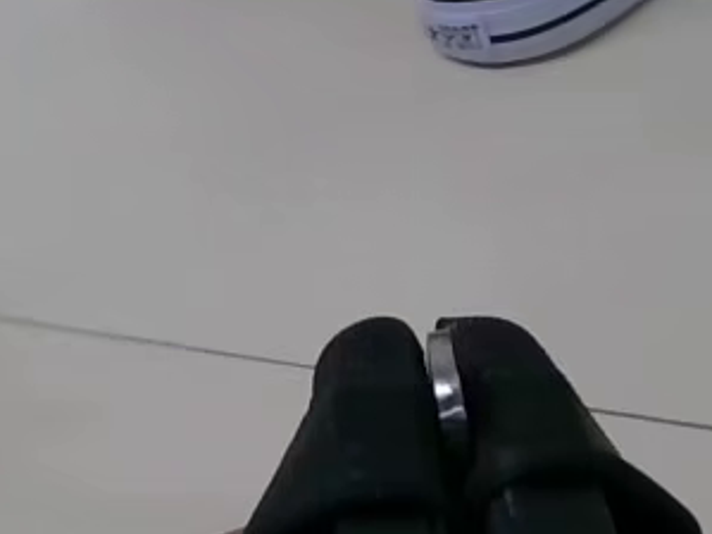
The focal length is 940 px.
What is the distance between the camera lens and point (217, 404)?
24.5cm

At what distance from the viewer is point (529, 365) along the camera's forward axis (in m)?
0.082

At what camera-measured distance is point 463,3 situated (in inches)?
12.43

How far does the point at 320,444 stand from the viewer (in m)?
0.071

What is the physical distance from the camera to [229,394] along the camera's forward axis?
246 mm

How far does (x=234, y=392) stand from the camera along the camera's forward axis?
24.6 cm

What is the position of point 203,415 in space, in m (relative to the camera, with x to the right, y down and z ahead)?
(-0.039, 0.039, 0.242)

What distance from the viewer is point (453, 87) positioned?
1.070ft

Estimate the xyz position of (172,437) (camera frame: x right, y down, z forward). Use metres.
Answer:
(-0.047, 0.044, 0.240)

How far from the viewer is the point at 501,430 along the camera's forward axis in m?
0.071

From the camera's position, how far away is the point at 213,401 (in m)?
0.246

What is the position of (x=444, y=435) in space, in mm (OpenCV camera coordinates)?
(7, 14, 78)

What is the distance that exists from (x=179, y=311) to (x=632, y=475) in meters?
0.219
